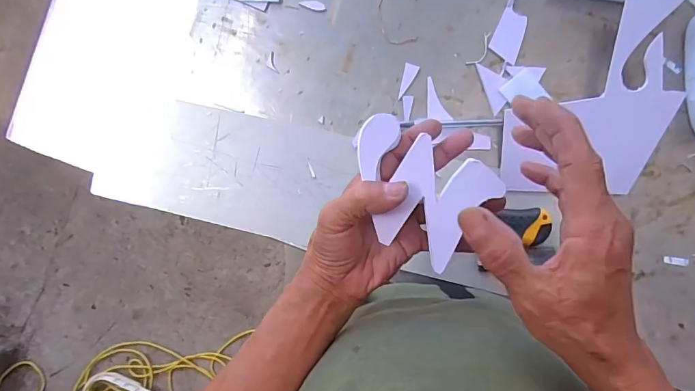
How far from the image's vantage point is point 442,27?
0.487 metres

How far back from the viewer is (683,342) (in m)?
0.445

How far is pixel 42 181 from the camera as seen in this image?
1.389 meters

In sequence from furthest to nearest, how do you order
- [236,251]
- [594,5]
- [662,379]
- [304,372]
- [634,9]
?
[236,251] → [594,5] → [634,9] → [304,372] → [662,379]

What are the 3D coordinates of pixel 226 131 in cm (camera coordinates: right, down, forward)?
(-14.9, -7.9, 51.6)

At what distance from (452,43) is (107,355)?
1.383 meters

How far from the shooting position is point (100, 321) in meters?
1.364

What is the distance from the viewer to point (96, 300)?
134.4cm

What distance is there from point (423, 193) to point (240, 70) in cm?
32.5

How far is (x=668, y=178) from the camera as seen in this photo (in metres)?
0.447

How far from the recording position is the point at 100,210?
132.9 cm

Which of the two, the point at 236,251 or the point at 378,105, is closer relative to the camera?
the point at 378,105

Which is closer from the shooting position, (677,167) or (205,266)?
(677,167)

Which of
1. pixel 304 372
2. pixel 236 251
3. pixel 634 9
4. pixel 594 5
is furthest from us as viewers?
pixel 236 251

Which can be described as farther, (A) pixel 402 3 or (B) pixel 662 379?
(A) pixel 402 3

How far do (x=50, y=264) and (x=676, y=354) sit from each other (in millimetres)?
1628

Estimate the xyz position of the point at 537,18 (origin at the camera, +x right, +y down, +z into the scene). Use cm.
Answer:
(21.6, -20.2, 47.1)

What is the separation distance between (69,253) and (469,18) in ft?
4.792

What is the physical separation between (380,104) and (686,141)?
0.336m

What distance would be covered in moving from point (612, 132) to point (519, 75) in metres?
0.116

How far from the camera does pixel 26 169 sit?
4.537 feet

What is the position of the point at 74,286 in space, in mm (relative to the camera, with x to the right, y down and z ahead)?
(-886, 293, 1370)

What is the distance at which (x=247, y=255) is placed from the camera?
1.312 meters
